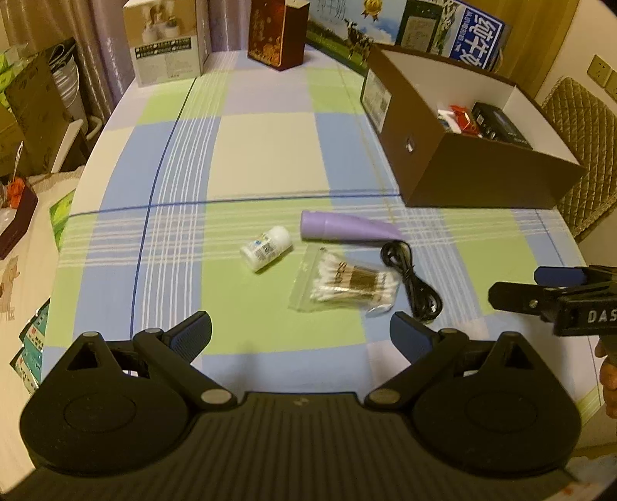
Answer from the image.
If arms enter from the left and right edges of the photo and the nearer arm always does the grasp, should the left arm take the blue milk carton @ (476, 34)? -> no
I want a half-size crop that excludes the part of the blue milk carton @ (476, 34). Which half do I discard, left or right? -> right
